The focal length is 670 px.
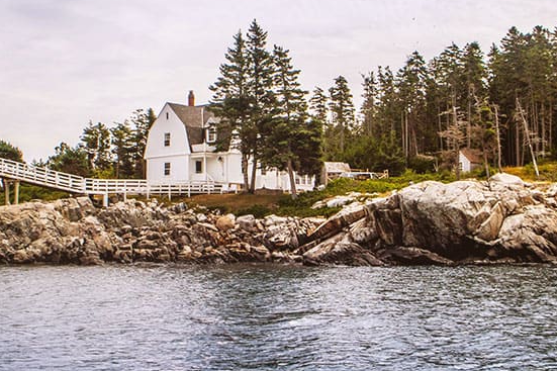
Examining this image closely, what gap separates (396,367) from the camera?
45.2ft

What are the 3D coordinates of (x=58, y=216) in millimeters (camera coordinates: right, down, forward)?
(-15004, 2134, 45074)

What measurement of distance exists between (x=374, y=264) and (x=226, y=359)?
83.6ft

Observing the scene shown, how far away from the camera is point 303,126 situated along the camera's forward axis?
176 ft

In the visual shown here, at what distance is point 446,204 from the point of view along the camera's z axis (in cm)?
3876

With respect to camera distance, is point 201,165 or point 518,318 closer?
point 518,318

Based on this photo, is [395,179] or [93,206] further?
[395,179]

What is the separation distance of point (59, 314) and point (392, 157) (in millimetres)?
54470

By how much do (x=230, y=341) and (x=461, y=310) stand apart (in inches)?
317

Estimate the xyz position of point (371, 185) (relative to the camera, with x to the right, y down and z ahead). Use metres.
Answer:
(7.54, -0.05, 55.68)

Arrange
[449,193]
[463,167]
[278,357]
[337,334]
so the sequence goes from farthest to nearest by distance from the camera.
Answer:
[463,167]
[449,193]
[337,334]
[278,357]

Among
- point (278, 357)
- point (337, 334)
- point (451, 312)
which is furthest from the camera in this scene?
point (451, 312)

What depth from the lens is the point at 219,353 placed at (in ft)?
49.0

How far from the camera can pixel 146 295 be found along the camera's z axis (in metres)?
25.0

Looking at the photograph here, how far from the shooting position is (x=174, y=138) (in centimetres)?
6247

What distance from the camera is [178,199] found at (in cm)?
5564

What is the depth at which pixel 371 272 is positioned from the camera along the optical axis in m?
34.4

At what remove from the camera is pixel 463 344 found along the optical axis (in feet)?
52.3

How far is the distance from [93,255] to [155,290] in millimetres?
16631

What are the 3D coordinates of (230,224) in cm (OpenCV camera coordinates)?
(-327, 265, 4575)

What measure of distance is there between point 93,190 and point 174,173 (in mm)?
11748

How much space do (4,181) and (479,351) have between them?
44.4 metres

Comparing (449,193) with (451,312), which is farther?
(449,193)
